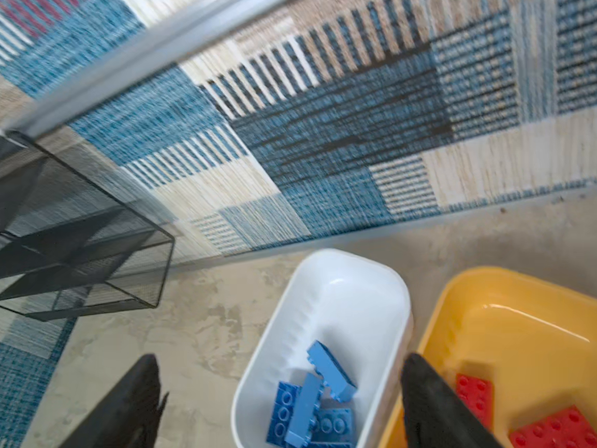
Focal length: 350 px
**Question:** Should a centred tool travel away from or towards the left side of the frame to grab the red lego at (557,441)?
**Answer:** away from

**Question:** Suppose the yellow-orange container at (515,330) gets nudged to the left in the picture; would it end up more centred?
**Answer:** yes

